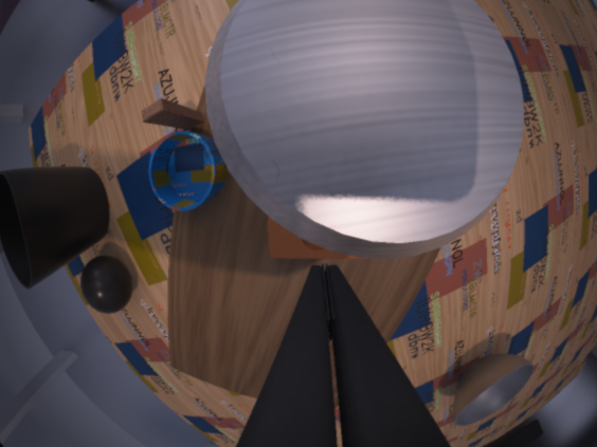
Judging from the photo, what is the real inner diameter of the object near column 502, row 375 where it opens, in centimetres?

About 11.8cm.

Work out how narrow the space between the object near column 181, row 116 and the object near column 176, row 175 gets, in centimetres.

About 0.5cm.

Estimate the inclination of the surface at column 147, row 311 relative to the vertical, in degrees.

About 90 degrees.

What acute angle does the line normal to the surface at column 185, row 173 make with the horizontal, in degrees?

About 90 degrees.

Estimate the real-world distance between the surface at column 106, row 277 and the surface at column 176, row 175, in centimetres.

About 11.1cm.

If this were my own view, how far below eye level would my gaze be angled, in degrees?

About 74 degrees.

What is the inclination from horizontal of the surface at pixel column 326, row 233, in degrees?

About 44 degrees.

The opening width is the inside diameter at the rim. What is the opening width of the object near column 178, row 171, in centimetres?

About 4.8cm.

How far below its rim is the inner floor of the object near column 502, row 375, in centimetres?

About 5.5cm.

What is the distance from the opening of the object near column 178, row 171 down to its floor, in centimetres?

About 2.1cm.

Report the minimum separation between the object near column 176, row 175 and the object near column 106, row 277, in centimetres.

About 9.2cm.

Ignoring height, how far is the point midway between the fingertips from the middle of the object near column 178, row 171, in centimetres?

About 10.1cm.

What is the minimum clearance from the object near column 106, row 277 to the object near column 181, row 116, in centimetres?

About 13.5cm.

